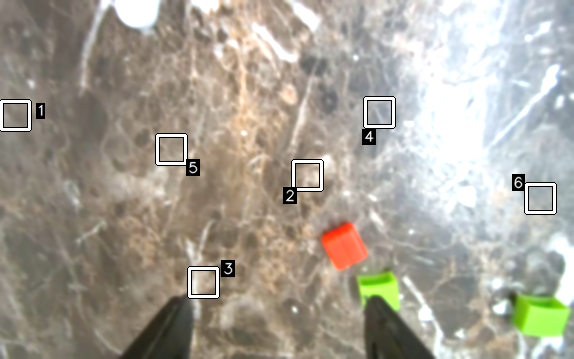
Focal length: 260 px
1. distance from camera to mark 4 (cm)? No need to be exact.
~12 centimeters.
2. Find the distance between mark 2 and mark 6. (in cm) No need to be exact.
~11 centimeters.
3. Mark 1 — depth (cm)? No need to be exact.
~13 centimeters.
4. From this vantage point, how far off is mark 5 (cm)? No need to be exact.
~13 centimeters.
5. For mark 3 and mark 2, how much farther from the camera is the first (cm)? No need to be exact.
~2 centimeters.
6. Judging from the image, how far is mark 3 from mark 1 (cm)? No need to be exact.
~13 centimeters.
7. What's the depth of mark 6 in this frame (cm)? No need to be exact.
~13 centimeters.
